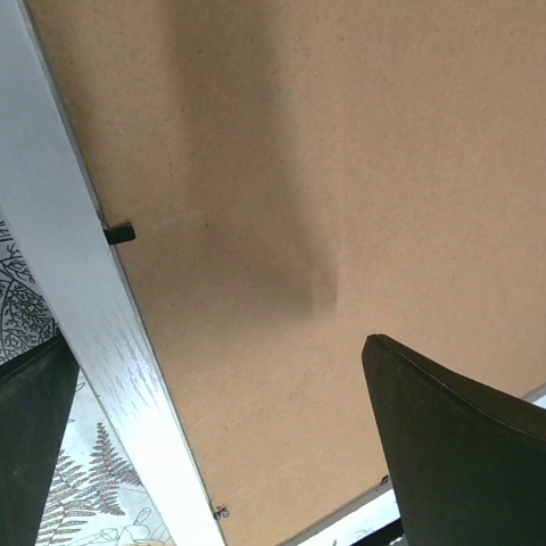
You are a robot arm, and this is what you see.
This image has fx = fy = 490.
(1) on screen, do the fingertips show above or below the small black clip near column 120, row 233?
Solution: below
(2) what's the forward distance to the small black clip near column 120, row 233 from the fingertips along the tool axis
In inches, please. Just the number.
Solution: 0.3
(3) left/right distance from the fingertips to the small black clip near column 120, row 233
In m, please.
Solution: left 0.026
